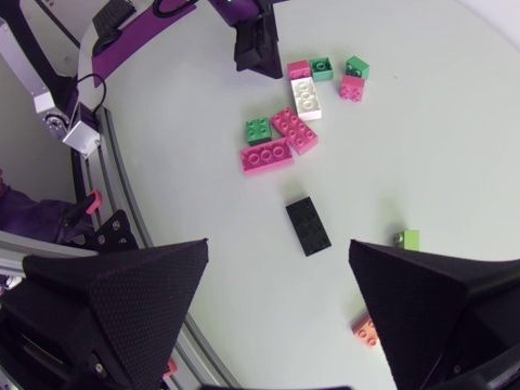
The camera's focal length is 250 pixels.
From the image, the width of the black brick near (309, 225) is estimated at 0.032 metres.
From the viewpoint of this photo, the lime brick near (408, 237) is 0.239 metres away.
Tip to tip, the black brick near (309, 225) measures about 0.066 metres.
